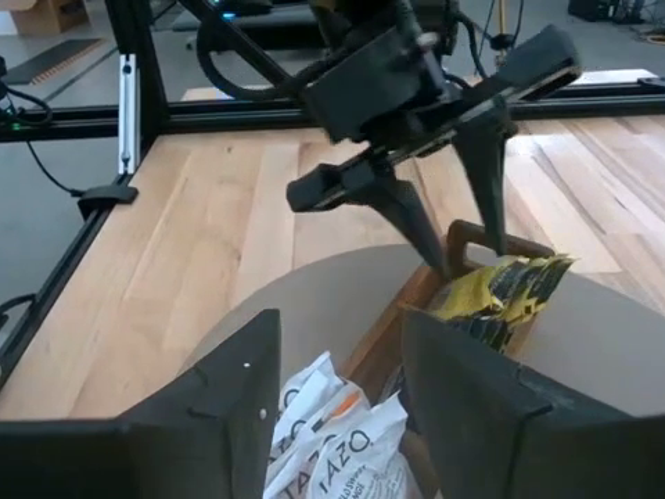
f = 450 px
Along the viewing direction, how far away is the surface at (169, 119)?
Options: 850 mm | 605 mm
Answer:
605 mm
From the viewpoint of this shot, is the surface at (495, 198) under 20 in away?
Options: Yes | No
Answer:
Yes
